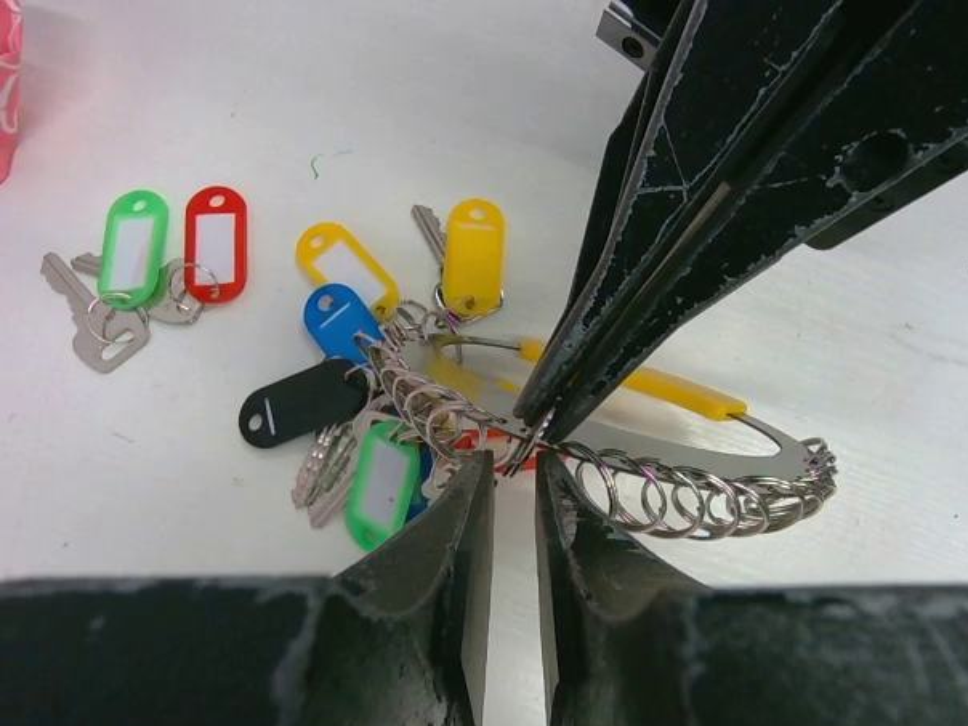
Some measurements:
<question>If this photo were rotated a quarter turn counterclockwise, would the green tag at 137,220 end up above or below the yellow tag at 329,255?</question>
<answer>below</answer>
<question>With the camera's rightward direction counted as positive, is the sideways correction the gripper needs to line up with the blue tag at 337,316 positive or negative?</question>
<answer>negative</answer>
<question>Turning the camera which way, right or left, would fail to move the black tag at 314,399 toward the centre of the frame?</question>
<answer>right</answer>
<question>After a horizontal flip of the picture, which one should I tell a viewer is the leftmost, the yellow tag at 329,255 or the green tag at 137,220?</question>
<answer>the yellow tag</answer>
